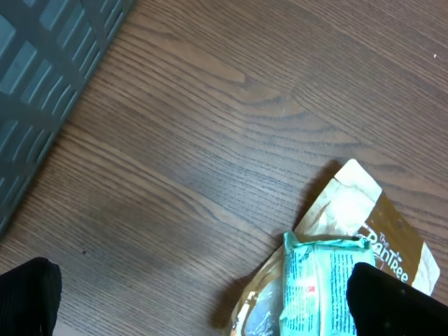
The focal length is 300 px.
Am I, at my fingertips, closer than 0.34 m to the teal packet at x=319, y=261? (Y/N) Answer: Y
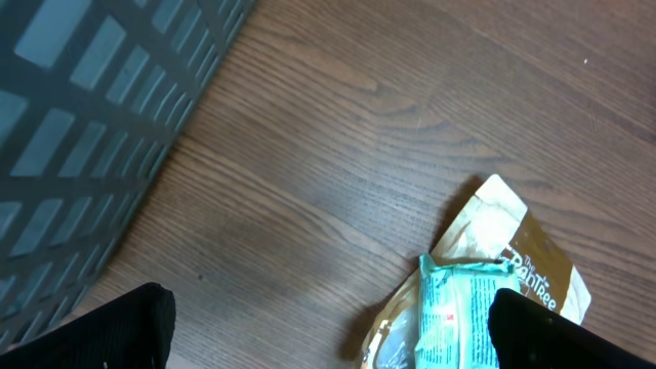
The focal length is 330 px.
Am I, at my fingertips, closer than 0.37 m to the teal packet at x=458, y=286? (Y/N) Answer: Y
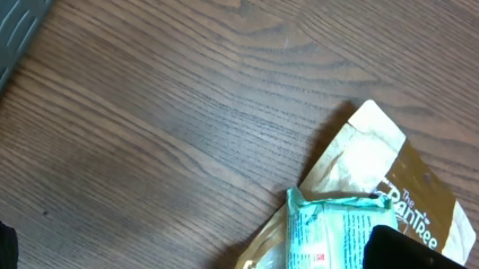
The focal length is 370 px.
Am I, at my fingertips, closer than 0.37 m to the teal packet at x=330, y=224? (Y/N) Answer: Y
